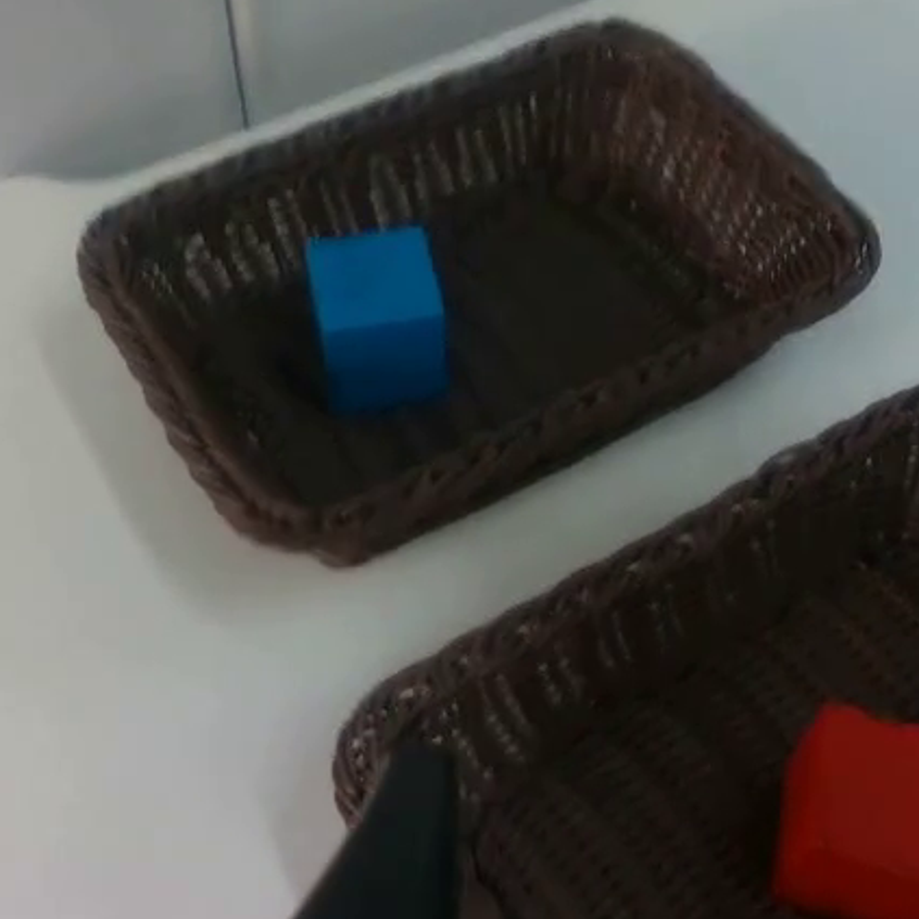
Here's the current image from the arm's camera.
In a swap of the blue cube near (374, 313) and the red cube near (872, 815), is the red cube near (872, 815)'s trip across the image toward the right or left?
left
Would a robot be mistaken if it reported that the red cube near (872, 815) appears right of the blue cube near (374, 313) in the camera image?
no
